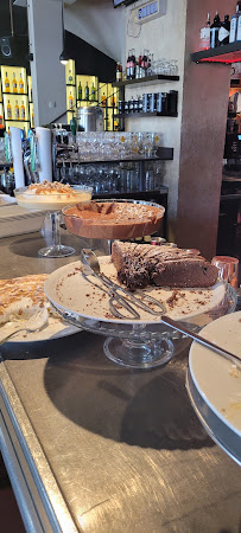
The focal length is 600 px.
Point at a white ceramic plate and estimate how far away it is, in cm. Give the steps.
Pixel: (99, 301)
Edge pixels: (44, 289), (217, 303)
Apparent size = √((217 − 44)² + (303 − 289)²) = 174 px
Real size ≈ 29.9 cm
Distance from the camera = focal length × real size / apparent size = 600 × 29.9 / 174 = 103.1 cm
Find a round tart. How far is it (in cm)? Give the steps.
Pixel: (113, 219)
Edge pixels: (65, 219), (162, 218)
Apparent size = √((162 − 65)² + (219 − 218)²) = 97 px
Real size ≈ 24.0 cm
Distance from the camera = focal length × real size / apparent size = 600 × 24.0 / 97 = 148.5 cm
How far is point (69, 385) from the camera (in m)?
1.021
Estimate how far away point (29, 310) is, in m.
1.227
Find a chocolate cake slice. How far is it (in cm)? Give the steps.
Pixel: (160, 267)
Edge pixels: (112, 259), (216, 274)
Apparent size = √((216 − 112)² + (274 − 259)²) = 105 px
Real size ≈ 19.1 cm
Distance from the camera = focal length × real size / apparent size = 600 × 19.1 / 105 = 109.1 cm
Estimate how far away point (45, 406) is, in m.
0.973
